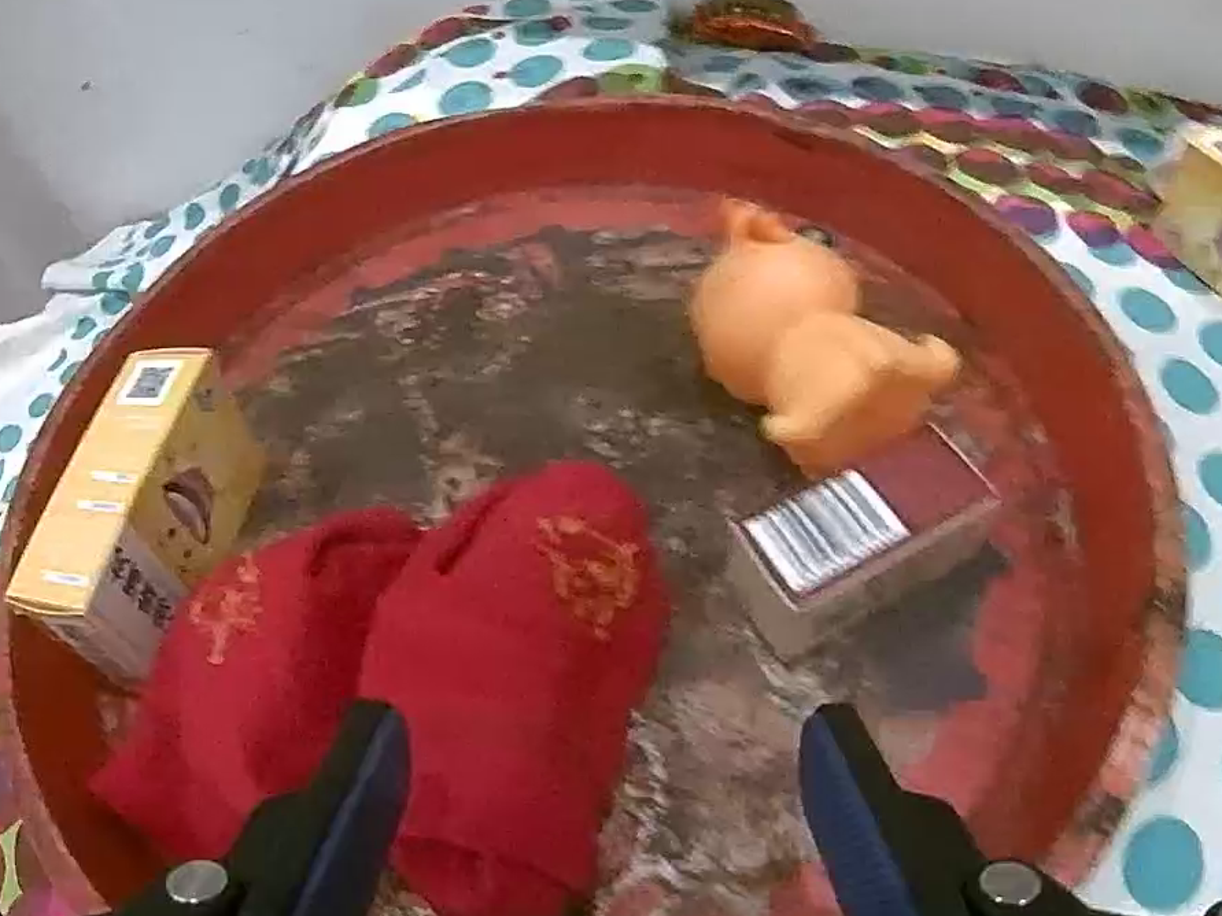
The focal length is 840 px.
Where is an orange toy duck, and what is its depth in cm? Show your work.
Location: (779, 327)
Opposite edges: (706, 269), (906, 432)
Size in pixels = √((906 − 706)² + (432 − 269)²) = 258 px
True size ≈ 6.9 cm
Depth = focal length × true size / size in pixels = 840 × 6.9 / 258 = 22.5 cm
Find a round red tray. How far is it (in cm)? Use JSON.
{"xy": [460, 300], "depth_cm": 29.0}
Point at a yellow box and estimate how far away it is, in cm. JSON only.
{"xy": [154, 492], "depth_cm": 19.4}
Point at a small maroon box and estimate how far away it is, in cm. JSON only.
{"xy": [878, 529], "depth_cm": 18.5}
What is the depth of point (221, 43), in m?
0.476
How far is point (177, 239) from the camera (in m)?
0.550
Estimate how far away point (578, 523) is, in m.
0.186
